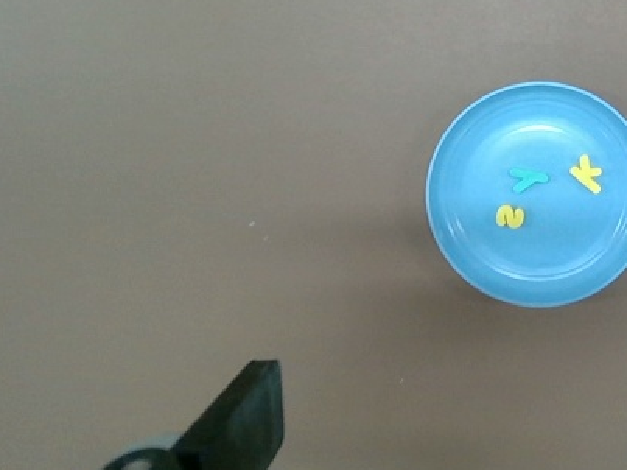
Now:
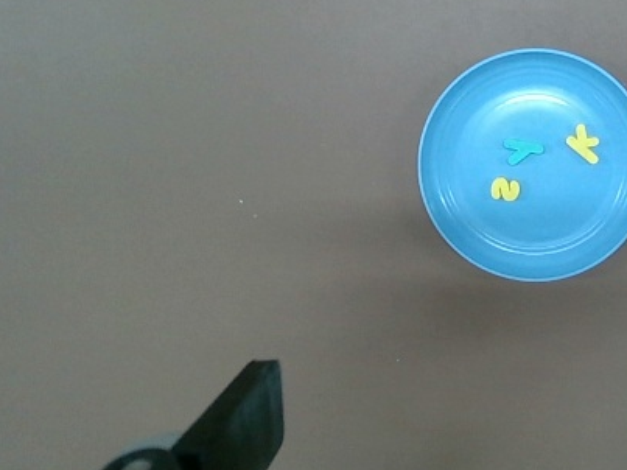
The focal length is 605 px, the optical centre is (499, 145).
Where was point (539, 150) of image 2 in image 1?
[543, 179]
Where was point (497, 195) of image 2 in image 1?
[502, 222]
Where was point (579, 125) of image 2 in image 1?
[583, 155]
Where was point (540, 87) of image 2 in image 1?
[546, 118]
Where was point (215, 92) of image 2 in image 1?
[230, 117]
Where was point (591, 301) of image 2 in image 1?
[592, 325]
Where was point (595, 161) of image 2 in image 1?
[597, 190]
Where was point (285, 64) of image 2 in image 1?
[299, 91]
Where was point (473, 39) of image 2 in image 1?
[482, 71]
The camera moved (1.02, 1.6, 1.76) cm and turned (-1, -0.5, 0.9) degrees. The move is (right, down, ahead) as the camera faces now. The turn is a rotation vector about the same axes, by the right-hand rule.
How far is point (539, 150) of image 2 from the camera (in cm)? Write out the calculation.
Match in image 1: (543, 179)
Lens distortion: small
Without the rotation = (543, 179) rotated by (1, 0.5, -0.9) degrees = (549, 168)
Parallax in y = 168 - 150 = 18 px
Pixels from centre = 168 - 145 = 23 px
Depth = (focal length × move down - pixels from centre × move ahead) / parallax = (605 × 1.6 - 23 × 1.76) / 18 = (968 - 40.48) / 18 = 927.52 / 18 = 51.5 cm
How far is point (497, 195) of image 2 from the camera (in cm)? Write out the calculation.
Match in image 1: (502, 222)
Lens distortion: small
Without the rotation = (502, 222) rotated by (1, 0.5, -0.9) degrees = (508, 211)
Parallax in y = 211 - 195 = 16 px
Pixels from centre = 211 - 145 = 66 px
Depth = (focal length × move down - pixels from centre × move ahead) / parallax = (605 × 1.6 - 66 × 1.76) / 16 = (968 - 116.16) / 16 = 851.84 / 16 = 53.2 cm
